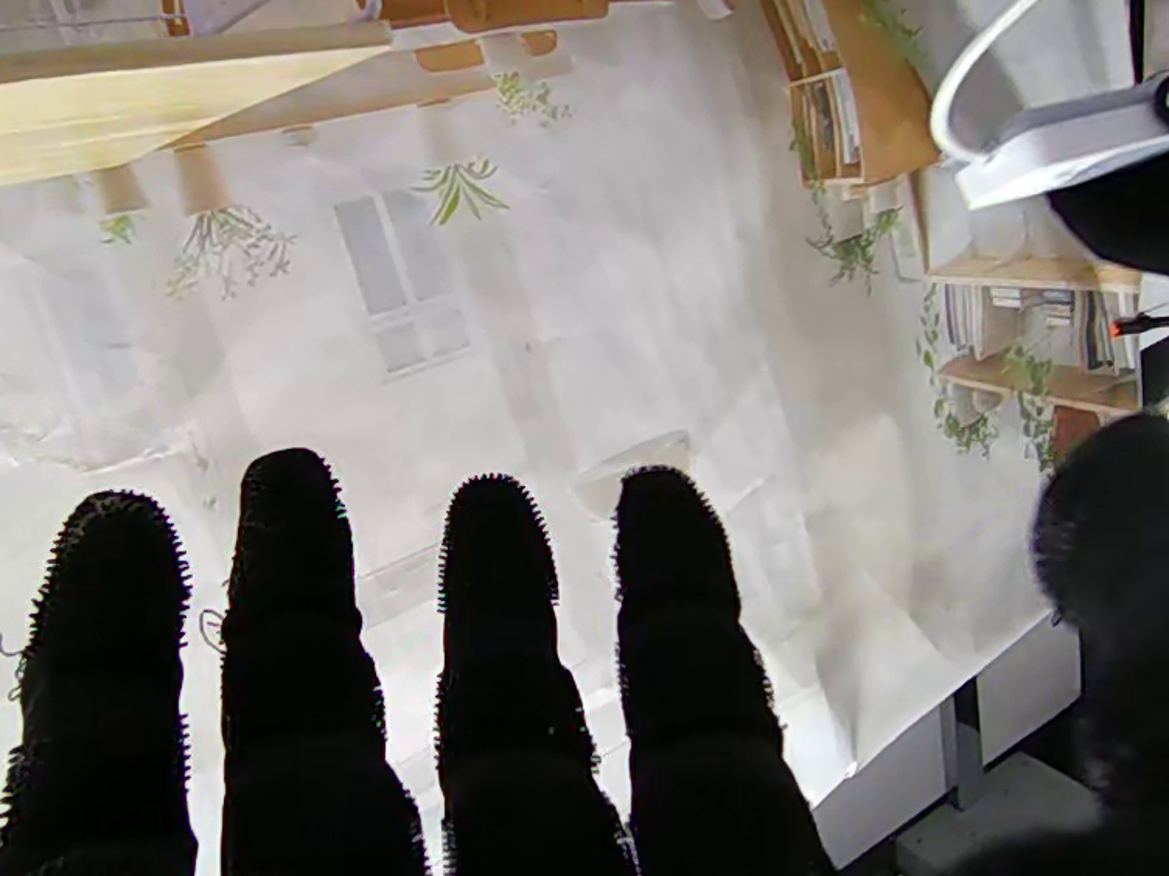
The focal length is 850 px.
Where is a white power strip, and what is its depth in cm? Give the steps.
Position in the image: (1068, 142)
Edges: (1057, 104), (1079, 182)
Size in pixels = √((1079 - 1057)² + (182 - 104)²) = 81 px
True size ≈ 4.0 cm
Depth = focal length · true size / size in pixels = 850 · 4.0 / 81 = 42.0 cm
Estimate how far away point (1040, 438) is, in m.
1.24
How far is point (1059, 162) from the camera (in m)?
0.40
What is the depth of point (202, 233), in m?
0.64
